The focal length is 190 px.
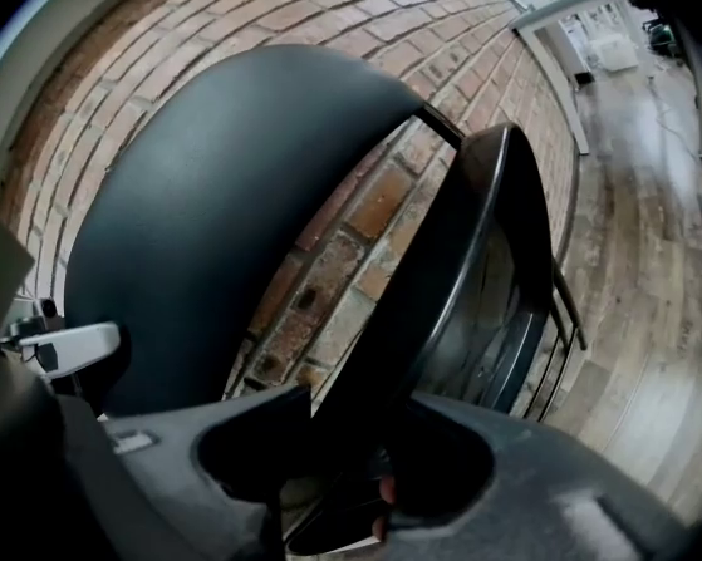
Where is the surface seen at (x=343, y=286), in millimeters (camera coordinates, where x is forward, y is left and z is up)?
(245, 10, -8)

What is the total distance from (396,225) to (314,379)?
251 mm

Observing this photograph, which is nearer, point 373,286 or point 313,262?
point 313,262

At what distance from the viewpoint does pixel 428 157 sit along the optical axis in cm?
25.0

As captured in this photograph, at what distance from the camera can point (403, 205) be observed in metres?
0.251

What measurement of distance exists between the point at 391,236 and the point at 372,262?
4.5 cm

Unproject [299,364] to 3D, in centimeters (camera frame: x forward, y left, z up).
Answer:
(24.5, 7.2, -11.7)

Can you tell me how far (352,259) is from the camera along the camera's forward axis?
242 millimetres

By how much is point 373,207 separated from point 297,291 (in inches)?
5.67

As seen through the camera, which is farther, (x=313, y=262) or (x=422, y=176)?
(x=422, y=176)

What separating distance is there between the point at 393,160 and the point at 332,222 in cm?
12.4

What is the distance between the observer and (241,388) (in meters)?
0.223

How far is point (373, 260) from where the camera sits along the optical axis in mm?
252

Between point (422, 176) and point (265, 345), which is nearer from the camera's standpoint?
point (265, 345)

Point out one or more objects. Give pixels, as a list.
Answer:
- backrest (207,221)
- seat (448,296)

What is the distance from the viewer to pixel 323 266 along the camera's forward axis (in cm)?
23.2

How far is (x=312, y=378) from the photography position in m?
0.256

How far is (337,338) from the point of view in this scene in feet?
0.843
